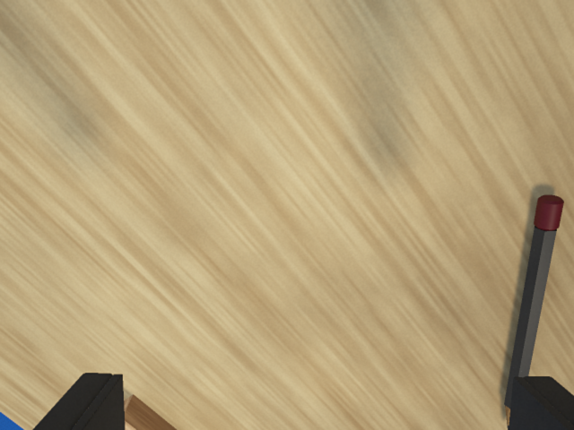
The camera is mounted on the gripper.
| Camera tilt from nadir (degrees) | 23 |
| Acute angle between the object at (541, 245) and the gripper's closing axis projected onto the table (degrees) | 85 |
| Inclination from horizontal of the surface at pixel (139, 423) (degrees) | 90 |
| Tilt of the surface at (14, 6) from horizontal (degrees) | 0 |
